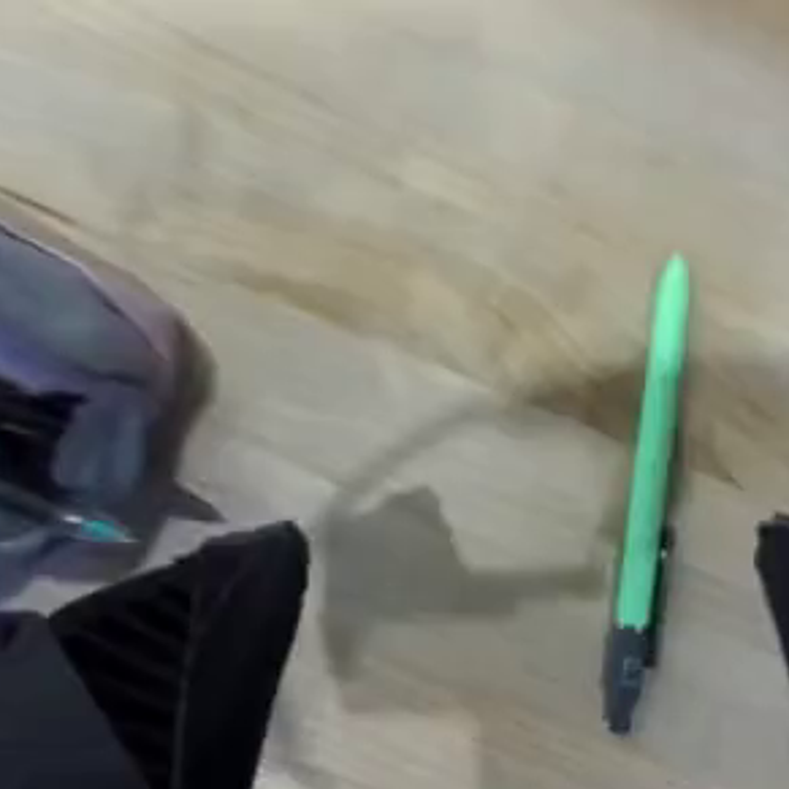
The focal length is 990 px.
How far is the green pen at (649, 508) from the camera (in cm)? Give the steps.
True span ≈ 14.5 cm
Endpoints: (619, 733), (684, 261)
Span in pixels = √((684 - 619)² + (733 - 261)²) = 476 px
Depth = focal length · true span / span in pixels = 990 · 14.5 / 476 = 30.2 cm
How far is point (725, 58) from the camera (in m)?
0.307
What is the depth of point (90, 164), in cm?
30.6
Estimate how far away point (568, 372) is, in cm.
30.7
